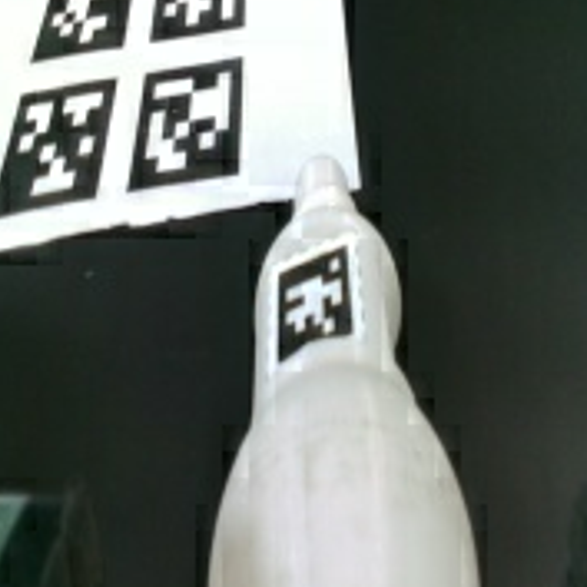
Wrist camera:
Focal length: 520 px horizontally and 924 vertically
What's the depth to the marker board near <137, 61> in cm? Just the number.
Answer:
26
How much is the distance from the bulb near <336, 442> to the marker board near <137, 61> in cm? Just the number.
Answer:
20
Tell me how far it is between the spot at pixel <456, 48> and the spot at pixel <117, 28>. Use cm. Just the number.
Answer:
17
